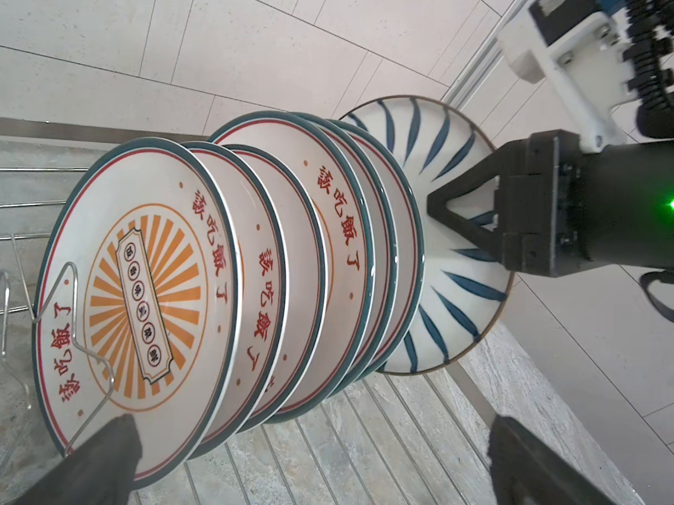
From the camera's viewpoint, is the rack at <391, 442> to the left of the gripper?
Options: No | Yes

No

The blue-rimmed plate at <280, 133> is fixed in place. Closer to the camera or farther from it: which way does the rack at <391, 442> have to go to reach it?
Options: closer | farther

closer

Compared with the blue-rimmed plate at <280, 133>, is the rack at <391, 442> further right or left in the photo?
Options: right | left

right

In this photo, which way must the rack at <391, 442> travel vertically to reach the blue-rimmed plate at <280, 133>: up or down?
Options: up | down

up

